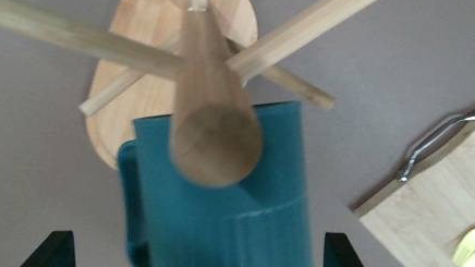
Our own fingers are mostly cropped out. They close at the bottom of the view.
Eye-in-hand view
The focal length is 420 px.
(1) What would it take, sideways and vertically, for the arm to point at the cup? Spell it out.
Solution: One centimetre right; zero centimetres up.
